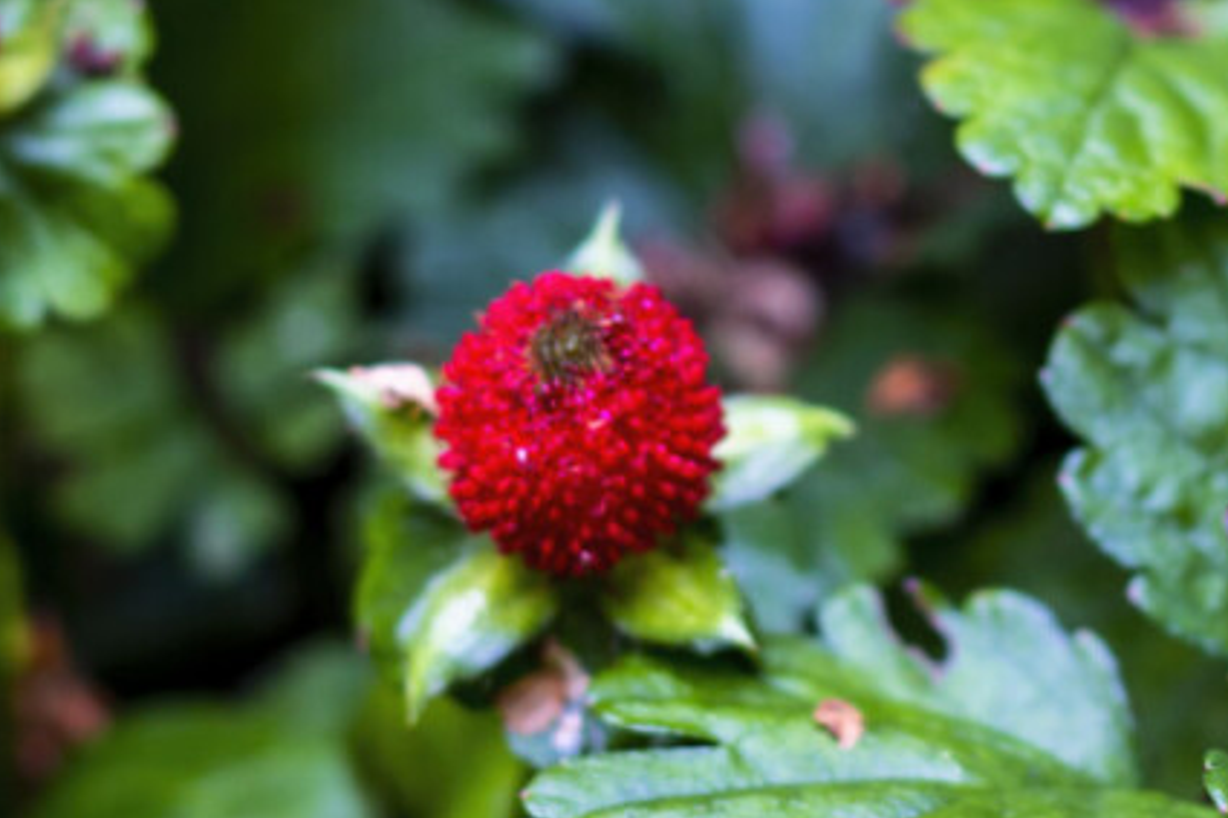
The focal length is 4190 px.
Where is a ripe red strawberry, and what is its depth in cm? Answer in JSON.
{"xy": [579, 423], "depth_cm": 17.3}
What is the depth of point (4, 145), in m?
0.194
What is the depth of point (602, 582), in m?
0.180
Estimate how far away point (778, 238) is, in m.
0.228
